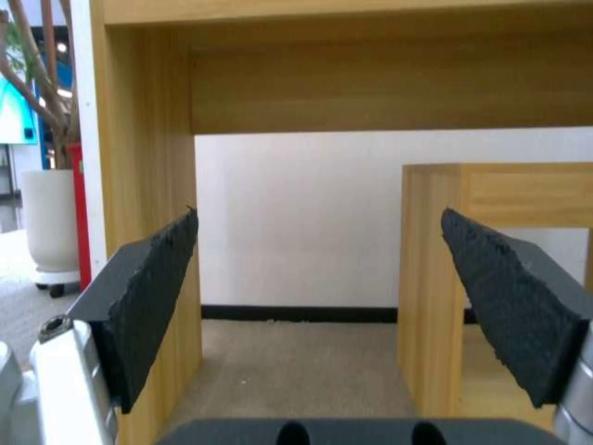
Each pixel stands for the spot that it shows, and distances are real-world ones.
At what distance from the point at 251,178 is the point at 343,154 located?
1.169 ft

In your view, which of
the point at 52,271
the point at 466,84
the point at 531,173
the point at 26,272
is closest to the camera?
the point at 531,173

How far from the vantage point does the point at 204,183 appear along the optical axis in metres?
1.163

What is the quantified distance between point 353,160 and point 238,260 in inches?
20.97

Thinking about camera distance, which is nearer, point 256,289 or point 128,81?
point 128,81

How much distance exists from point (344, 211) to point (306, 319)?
13.87 inches

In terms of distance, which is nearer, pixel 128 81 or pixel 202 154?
pixel 128 81

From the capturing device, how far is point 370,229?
1.142 meters

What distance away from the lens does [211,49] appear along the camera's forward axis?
0.856 meters

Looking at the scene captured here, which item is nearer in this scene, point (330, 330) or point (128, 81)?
point (128, 81)

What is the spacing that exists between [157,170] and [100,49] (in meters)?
0.219

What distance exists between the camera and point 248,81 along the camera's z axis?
2.748ft

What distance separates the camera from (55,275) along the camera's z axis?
1414 mm

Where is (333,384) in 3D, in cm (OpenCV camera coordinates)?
(10.5, 33.8, 83.6)

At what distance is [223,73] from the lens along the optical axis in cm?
84.0

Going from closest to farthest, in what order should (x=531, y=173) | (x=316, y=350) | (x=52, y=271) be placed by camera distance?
(x=531, y=173), (x=316, y=350), (x=52, y=271)

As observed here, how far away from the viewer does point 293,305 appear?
1184mm

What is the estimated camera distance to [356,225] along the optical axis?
3.752ft

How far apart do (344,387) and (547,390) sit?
812 millimetres

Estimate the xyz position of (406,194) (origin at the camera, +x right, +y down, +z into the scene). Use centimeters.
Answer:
(31.0, -6.0, 83.3)

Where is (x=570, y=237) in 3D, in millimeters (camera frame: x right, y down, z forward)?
(991, 37, 1064)

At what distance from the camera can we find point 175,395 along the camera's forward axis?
0.773 m

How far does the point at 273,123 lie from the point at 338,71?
20.9 centimetres
